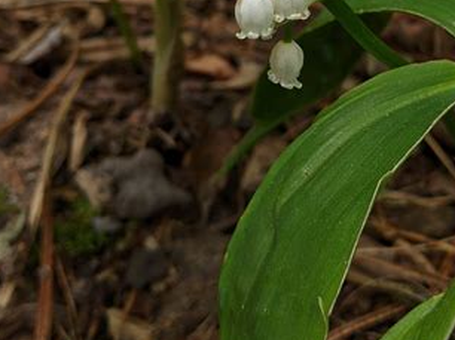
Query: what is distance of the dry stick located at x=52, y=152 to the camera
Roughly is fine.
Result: 41 cm
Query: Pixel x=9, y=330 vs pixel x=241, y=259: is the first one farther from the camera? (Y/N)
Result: Y
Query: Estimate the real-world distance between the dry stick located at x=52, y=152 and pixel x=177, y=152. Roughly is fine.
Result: 4 cm
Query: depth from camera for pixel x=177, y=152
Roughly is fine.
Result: 41 cm
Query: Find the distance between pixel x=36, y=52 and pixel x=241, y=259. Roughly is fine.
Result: 16 cm
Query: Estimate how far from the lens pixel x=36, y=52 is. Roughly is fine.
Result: 45 cm
